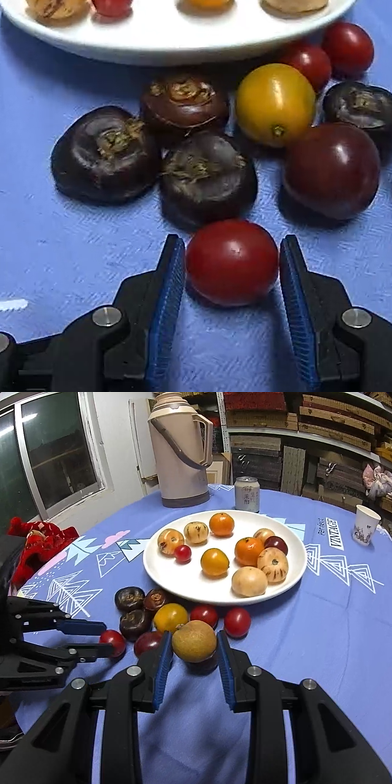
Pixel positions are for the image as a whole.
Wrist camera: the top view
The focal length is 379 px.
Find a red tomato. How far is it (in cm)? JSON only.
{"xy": [232, 262], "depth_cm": 11.9}
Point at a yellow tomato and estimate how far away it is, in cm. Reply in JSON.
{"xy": [275, 104], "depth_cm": 15.8}
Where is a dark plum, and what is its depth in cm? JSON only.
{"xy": [333, 169], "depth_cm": 13.6}
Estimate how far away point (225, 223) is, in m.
0.130
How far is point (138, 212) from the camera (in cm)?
15.5
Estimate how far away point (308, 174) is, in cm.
13.9
